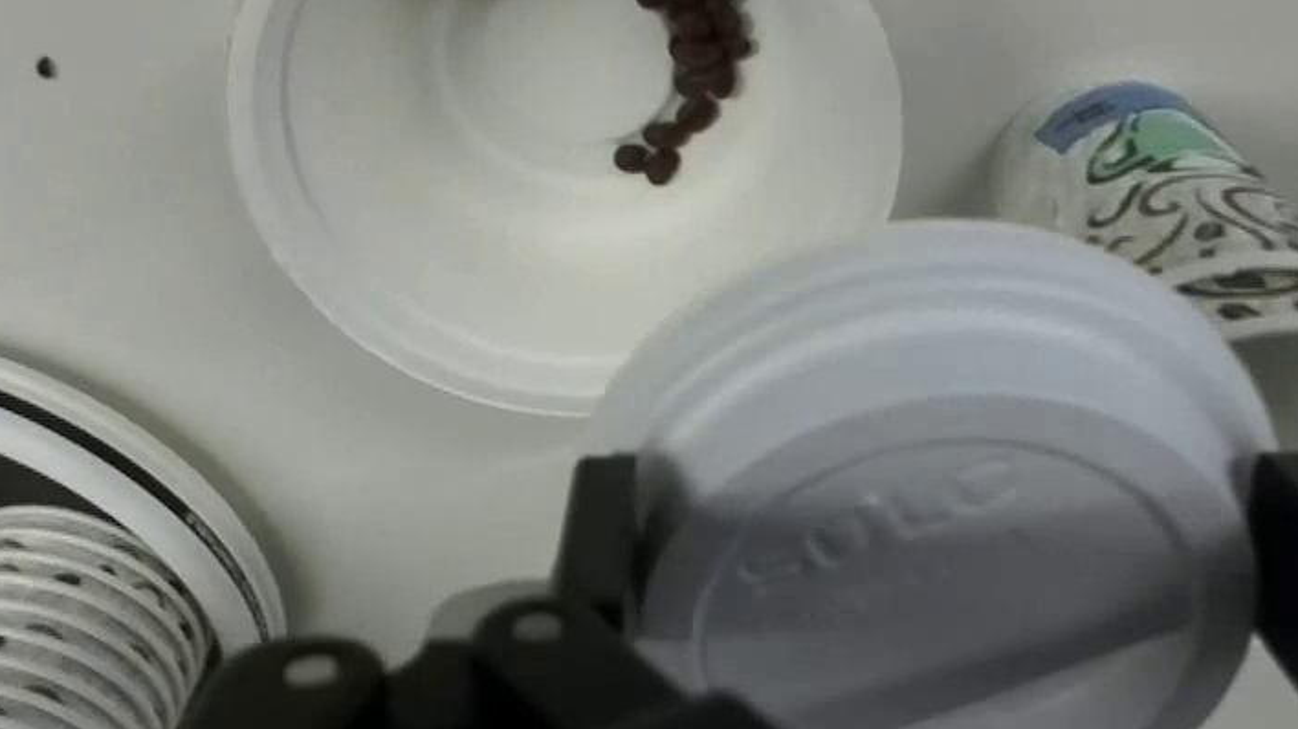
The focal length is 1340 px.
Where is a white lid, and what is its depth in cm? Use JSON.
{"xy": [950, 464], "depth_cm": 15.0}
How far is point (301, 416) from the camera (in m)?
0.431
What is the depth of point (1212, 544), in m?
0.155
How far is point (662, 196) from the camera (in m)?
0.368
